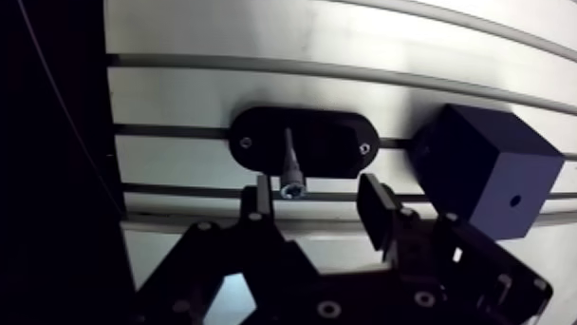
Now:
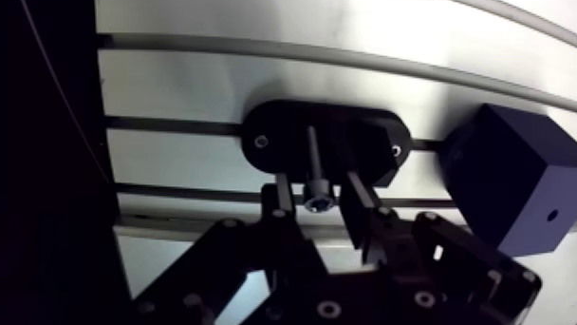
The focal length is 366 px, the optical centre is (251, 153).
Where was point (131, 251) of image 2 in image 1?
[136, 244]
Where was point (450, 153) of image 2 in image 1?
[417, 149]
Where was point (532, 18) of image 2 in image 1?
[489, 24]
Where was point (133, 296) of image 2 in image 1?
[138, 289]
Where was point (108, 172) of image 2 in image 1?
[115, 174]
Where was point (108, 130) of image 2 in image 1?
[116, 136]
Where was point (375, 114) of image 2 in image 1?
[344, 117]
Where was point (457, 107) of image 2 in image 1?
[421, 108]
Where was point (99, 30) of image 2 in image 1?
[108, 51]
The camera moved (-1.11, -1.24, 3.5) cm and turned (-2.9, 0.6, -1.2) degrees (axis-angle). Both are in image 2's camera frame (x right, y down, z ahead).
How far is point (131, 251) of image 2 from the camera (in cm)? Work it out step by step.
Match in image 1: (136, 244)
Lens distortion: too large to triangulate
Depth by eye ≈ 24.7 cm
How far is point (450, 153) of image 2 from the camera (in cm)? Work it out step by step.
Match in image 1: (417, 149)
Lens distortion: too large to triangulate
Depth by eye ≈ 21.4 cm
